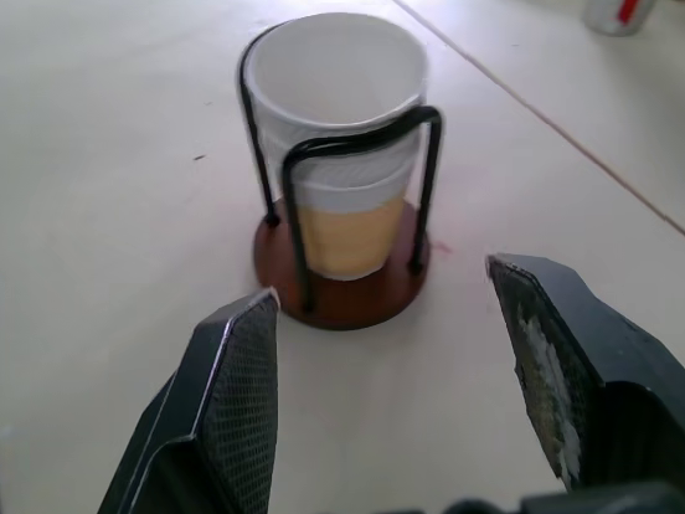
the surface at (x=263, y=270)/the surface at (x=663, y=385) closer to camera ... surface at (x=663, y=385)
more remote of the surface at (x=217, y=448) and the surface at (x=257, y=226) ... surface at (x=257, y=226)
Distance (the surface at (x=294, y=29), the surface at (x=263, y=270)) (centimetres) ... 13
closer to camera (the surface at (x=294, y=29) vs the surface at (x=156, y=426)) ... surface at (x=156, y=426)
